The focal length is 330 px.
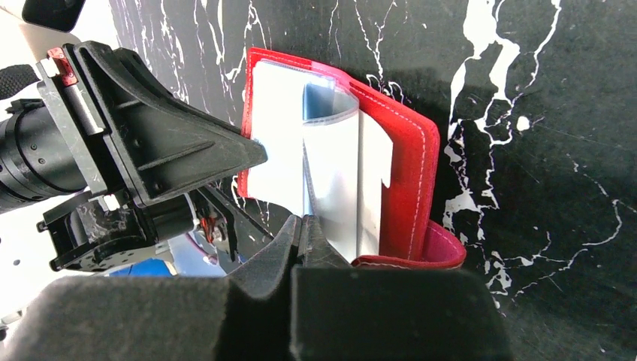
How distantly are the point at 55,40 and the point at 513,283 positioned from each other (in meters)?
0.28

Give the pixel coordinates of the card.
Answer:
[306, 151]

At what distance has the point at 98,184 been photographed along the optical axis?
0.625ft

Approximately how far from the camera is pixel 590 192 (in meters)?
0.10

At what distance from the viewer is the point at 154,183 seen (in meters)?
0.21

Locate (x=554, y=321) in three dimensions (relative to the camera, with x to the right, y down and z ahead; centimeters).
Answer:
(8.7, 5.1, 11.9)

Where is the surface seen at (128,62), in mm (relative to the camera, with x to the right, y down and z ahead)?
(-126, -80, 213)

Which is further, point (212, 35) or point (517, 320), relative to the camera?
point (212, 35)

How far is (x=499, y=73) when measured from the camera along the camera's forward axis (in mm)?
109

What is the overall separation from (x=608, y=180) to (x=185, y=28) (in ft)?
1.04

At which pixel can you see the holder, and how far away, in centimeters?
[409, 165], 13.9 centimeters

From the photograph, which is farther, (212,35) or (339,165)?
(212,35)

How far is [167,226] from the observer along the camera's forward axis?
383 millimetres

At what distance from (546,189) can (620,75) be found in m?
0.04

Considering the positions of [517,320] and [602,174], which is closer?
[602,174]

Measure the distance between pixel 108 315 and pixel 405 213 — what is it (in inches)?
5.06

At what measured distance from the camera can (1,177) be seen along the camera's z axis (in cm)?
19.7

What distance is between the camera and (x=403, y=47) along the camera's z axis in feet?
0.44

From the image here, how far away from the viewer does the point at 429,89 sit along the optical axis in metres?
0.13
